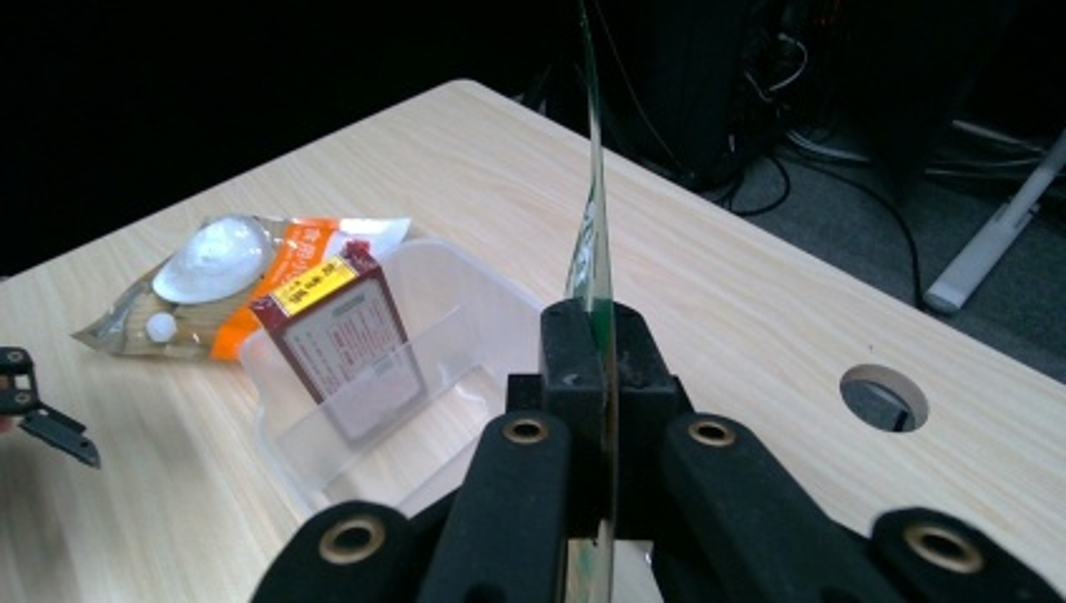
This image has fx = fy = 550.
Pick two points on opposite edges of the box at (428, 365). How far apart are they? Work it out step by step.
True span: about 15.9 cm
Edges: (271, 461), (534, 302)
Apparent span = sqrt((534 - 271)^2 + (461 - 302)^2) = 307 px
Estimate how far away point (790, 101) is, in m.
1.610
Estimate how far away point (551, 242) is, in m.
0.452
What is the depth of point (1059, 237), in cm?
138.5
